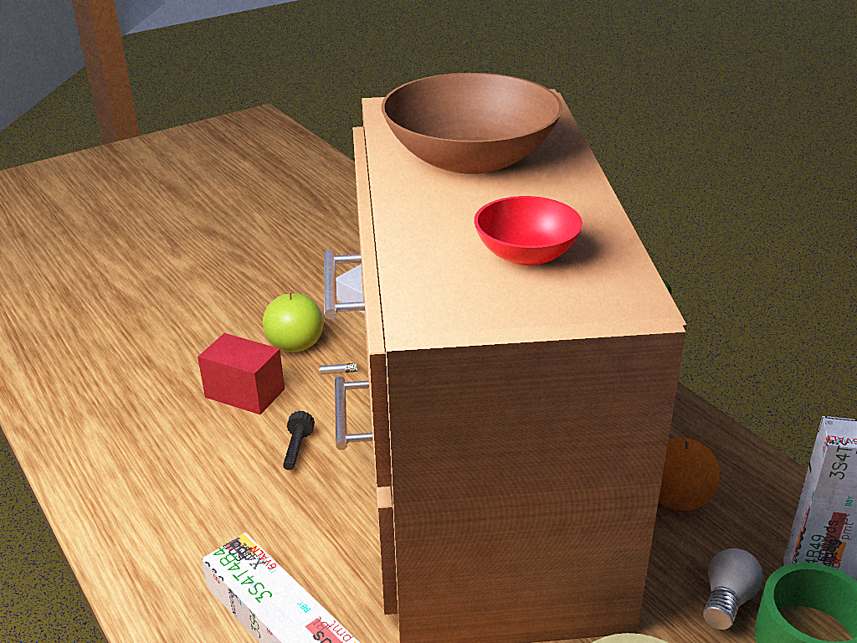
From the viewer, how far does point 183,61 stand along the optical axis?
4.790 meters

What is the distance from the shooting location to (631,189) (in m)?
3.600

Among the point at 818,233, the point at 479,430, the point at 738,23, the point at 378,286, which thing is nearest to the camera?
the point at 479,430

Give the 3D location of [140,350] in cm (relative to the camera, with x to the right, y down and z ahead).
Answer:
(-35.7, 3.6, 122.1)

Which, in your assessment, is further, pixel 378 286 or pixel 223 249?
pixel 223 249

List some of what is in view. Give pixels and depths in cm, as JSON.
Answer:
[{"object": "battery", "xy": [338, 368], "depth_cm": 117.1}]

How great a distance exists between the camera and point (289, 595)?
2.791 feet

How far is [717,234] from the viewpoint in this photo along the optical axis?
10.879 feet

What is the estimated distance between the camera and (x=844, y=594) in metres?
0.853

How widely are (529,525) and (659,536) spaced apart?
0.237 m

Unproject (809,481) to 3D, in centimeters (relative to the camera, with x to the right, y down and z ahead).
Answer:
(32.9, 13.8, 85.2)

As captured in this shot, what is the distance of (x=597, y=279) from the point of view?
0.740 metres

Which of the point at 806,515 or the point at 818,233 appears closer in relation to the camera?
the point at 806,515

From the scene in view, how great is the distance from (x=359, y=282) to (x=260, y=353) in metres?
0.217

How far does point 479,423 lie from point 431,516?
9.7cm

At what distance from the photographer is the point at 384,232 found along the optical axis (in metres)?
0.804

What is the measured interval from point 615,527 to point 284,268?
2.394ft

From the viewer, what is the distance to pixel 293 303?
1.181 m
